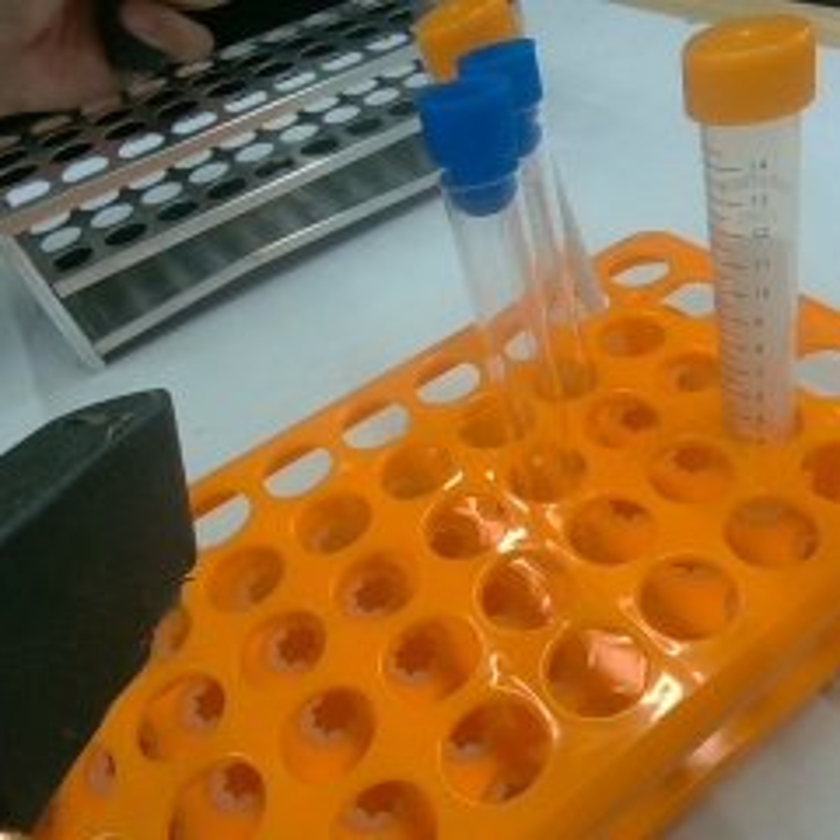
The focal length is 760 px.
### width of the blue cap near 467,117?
roughly 1.4 cm

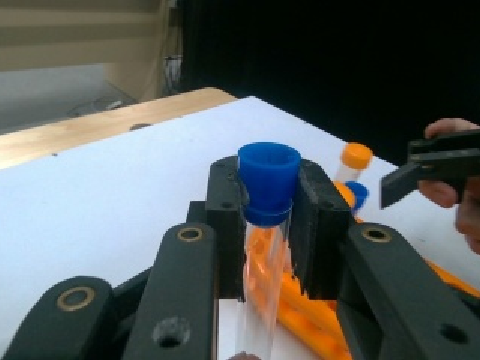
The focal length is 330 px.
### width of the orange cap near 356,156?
roughly 1.9 cm

